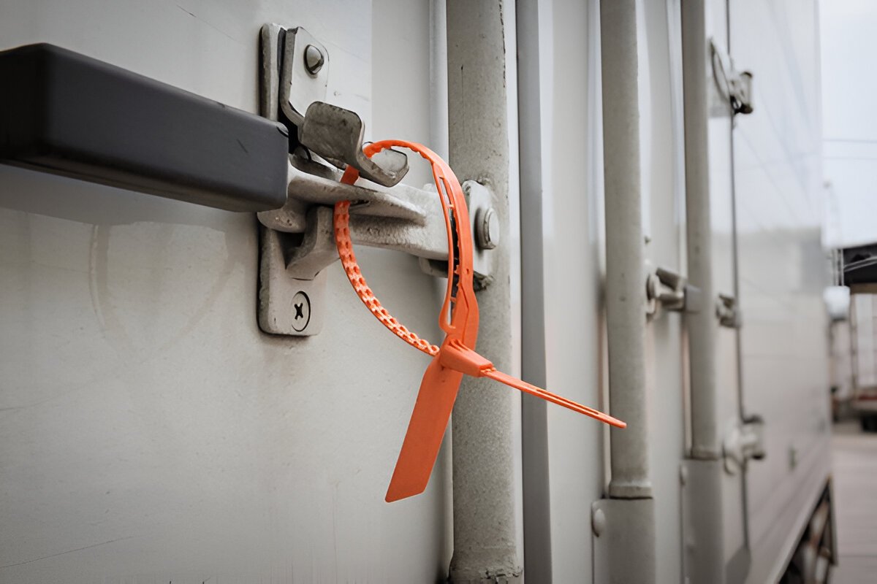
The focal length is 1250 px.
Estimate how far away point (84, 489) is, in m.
0.617
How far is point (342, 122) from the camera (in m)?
0.650
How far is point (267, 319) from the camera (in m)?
0.715
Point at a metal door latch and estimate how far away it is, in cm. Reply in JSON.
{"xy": [324, 187], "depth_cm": 68.9}
